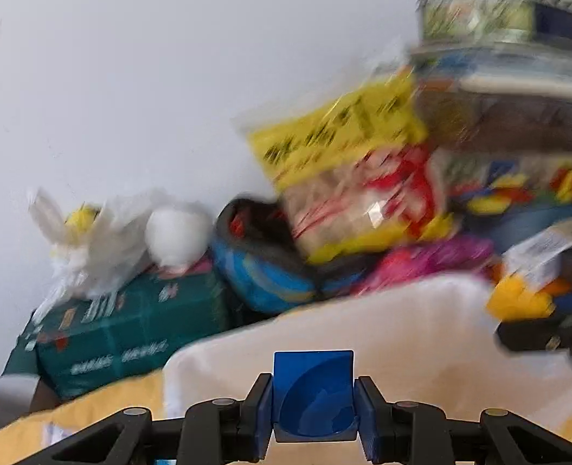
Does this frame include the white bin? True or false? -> True
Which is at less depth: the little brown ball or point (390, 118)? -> I can't answer that: there isn't a little brown ball in the photo.
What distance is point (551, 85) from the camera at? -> 379 mm
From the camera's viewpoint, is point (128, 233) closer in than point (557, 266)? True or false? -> False
